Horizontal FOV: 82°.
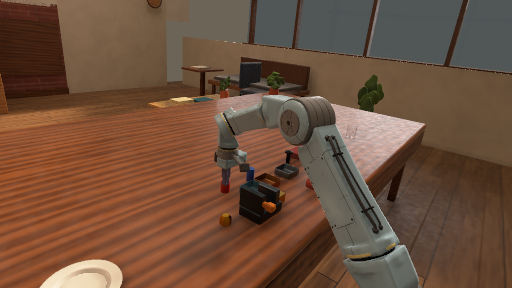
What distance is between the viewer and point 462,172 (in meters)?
3.734

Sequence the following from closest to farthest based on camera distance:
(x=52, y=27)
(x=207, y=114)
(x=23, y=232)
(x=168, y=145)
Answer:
1. (x=23, y=232)
2. (x=168, y=145)
3. (x=207, y=114)
4. (x=52, y=27)

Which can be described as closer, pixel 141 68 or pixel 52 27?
pixel 52 27

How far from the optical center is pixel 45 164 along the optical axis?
130.5cm

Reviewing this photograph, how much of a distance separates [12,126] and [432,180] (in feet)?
17.355

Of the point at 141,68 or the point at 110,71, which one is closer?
the point at 110,71

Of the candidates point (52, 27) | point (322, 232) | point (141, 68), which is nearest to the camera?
point (322, 232)

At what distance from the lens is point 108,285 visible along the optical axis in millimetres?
723

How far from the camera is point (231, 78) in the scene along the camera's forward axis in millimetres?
5524

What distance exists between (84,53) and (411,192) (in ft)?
20.224

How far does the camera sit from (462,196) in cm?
310.3

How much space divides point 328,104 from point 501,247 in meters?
2.625

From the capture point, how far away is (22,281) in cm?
72.4

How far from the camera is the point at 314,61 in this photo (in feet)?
18.067

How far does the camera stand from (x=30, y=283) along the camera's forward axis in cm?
72.1

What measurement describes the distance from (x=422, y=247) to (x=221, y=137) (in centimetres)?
208.4

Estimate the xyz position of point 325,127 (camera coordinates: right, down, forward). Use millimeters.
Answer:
(139, -33, 591)

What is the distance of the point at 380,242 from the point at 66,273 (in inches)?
29.27

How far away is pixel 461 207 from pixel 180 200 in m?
2.908

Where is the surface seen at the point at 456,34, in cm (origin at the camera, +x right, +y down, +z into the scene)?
(280.2, -153.0, 413.8)

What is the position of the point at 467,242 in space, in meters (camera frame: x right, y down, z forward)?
(1.679, 0.782, 2.350)

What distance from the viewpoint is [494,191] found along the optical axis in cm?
328.8

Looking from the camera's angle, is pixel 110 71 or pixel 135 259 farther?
pixel 110 71
